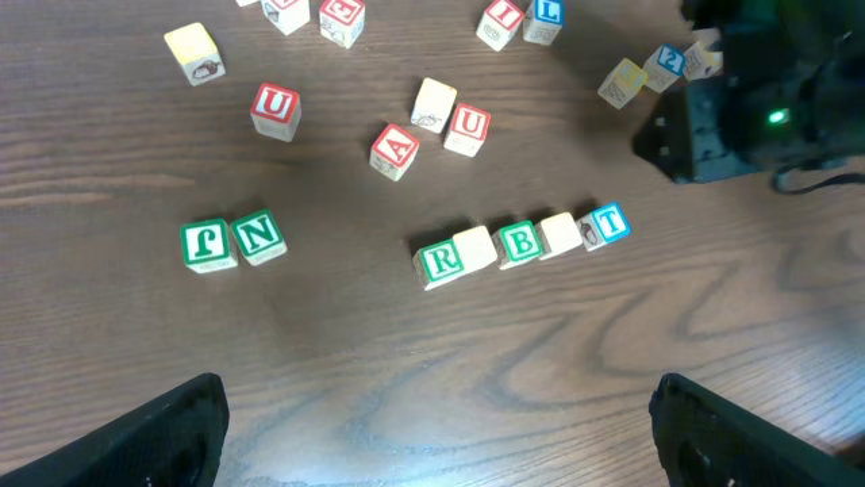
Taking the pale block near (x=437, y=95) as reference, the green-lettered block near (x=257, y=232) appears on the left side in the photo.
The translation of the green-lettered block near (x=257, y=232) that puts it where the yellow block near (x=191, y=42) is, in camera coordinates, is 2 in left, 6 in up and 1 in forward.
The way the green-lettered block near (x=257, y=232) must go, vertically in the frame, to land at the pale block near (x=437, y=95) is up.
